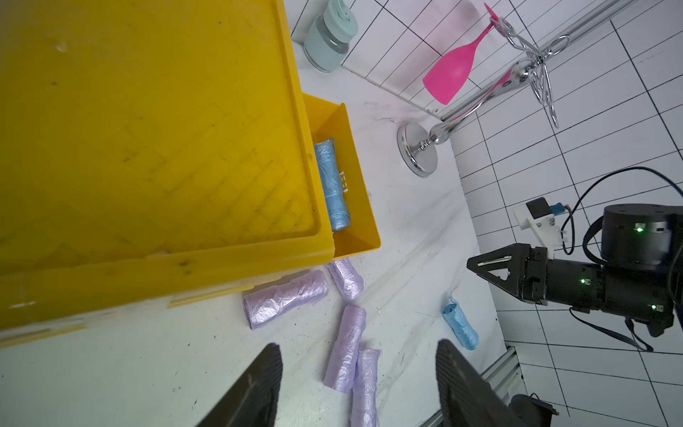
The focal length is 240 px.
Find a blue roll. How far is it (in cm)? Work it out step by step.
Pixel: (326, 154)
Edges: (323, 142), (342, 229)
Apparent size = sqrt((342 - 323)^2 + (229 - 142)^2) = 89 px
Actual size: about 10.6 cm
Distance from the camera = focal length * actual size / apparent size = 240 * 10.6 / 89 = 28.6 cm
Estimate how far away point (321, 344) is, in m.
0.35
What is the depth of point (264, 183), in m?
0.13
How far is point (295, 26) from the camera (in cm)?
48.8
